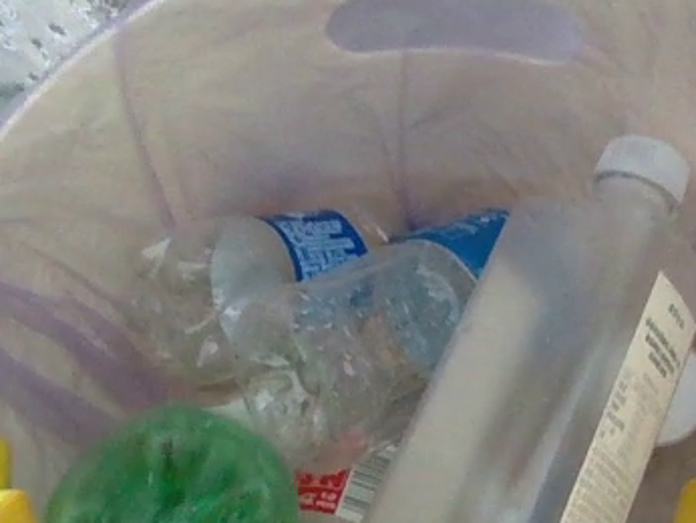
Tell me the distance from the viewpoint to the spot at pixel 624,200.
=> 248 millimeters.
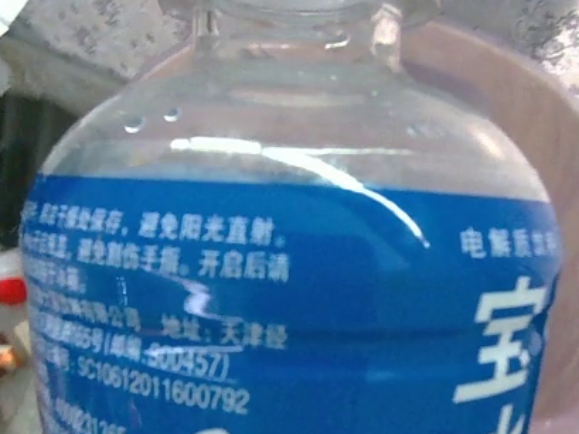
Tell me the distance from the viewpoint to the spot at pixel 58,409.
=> 60 millimeters.
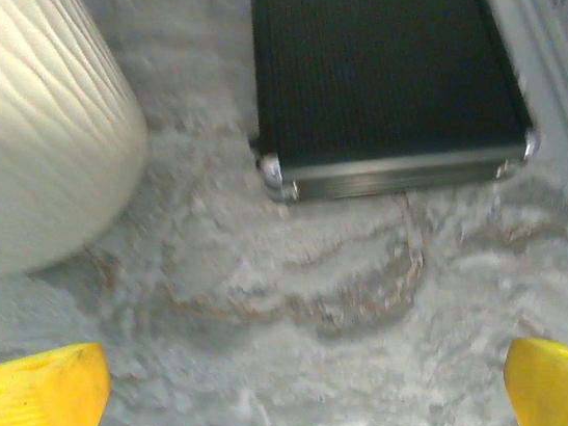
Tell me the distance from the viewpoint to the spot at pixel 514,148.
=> 283 millimeters.
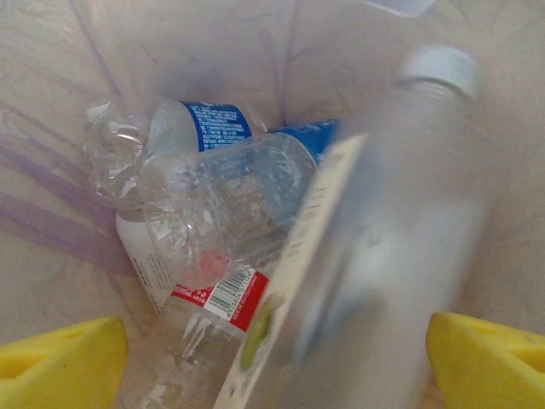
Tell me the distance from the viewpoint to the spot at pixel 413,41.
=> 161 millimeters.
